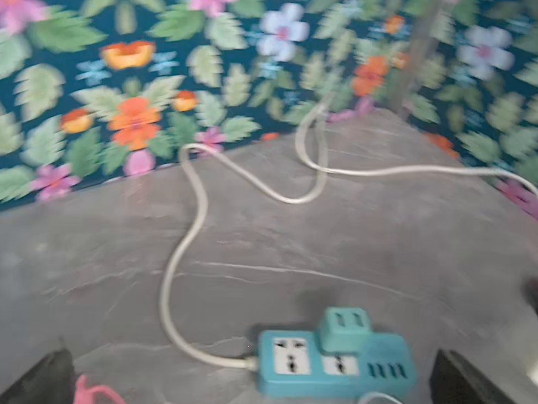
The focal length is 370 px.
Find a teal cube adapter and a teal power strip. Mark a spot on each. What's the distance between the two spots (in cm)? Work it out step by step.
Teal cube adapter: pixel (346, 322), depth ≈ 36.4 cm
Teal power strip: pixel (302, 371), depth ≈ 36.5 cm
Difference in the image plane ≈ 6.3 cm
Depth difference = 36.5 - 36.4 = 0.1 cm
Straight-line distance = sqrt(difference in the image plane^2 + depth difference^2) = sqrt(6.3^2 + 0.1^2) = 6.3 cm
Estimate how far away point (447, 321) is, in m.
0.466
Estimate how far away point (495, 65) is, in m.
0.703
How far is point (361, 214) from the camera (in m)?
0.584
